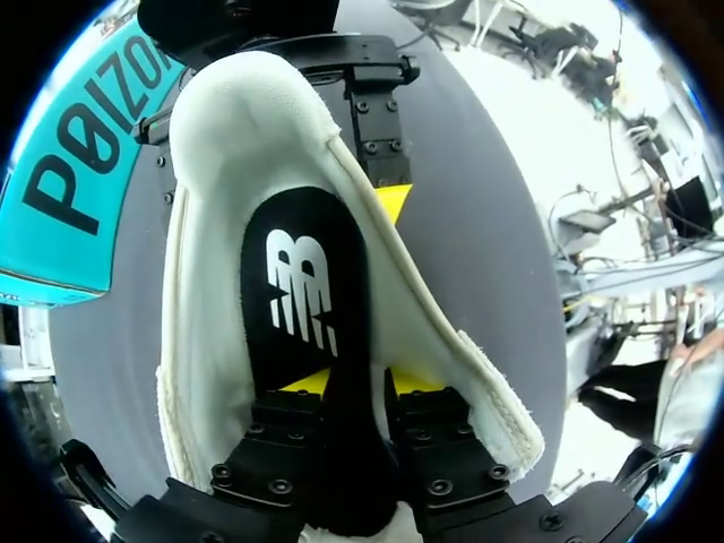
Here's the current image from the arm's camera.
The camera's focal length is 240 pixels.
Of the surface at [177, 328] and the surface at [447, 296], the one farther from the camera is the surface at [447, 296].
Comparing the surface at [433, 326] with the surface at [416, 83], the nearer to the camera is the surface at [433, 326].
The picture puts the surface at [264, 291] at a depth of 106 millimetres.
